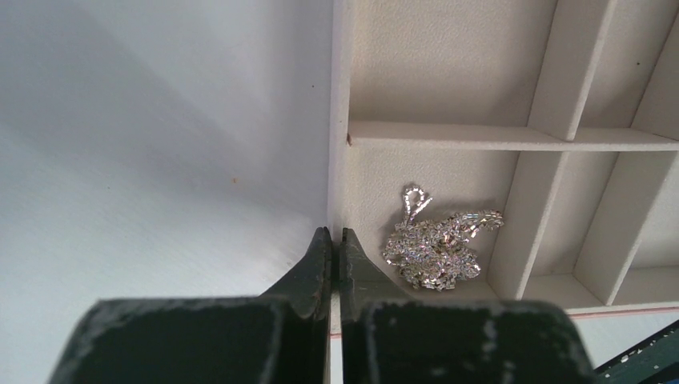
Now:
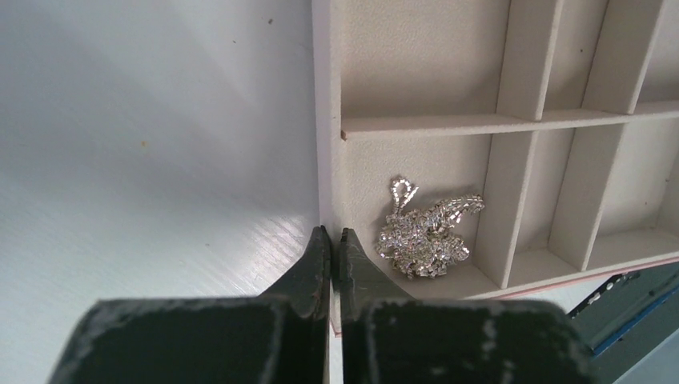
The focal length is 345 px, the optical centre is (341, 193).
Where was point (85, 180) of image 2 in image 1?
[184, 214]
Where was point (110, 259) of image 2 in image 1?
[205, 276]
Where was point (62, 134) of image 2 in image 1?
[165, 178]
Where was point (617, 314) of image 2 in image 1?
out of view
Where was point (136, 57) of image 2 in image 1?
[222, 109]
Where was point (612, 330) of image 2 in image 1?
out of view
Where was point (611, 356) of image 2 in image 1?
out of view
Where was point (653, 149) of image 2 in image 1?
out of view
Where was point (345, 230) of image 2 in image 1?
on the gripper
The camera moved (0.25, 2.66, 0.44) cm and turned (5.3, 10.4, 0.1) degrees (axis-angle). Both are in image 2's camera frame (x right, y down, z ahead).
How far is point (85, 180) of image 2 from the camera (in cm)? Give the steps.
Match in image 1: (184, 214)
Lens distortion: small
Without the rotation = (184, 214) rotated by (-5.3, -10.4, -0.1) degrees = (98, 251)
Disparity in y = 251 - 180 = 71 px
Pixels from centre = 251 - 193 = 58 px
Depth = (focal length · move down - pixels from centre · move ahead) / disparity = (345 · 2.66 - 58 · 0.44) / 71 = (917.7 - 25.52) / 71 = 892.18 / 71 = 12.6 cm
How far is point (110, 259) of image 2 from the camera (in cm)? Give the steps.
Match in image 1: (205, 276)
Lens distortion: small
Without the rotation = (205, 276) rotated by (-5.3, -10.4, -0.1) degrees = (121, 321)
Disparity in y = 321 - 259 = 62 px
Pixels from centre = 321 - 193 = 128 px
Depth = (focal length · move down - pixels from centre · move ahead) / disparity = (345 · 2.66 - 128 · 0.44) / 62 = (917.7 - 56.32) / 62 = 861.38 / 62 = 13.9 cm
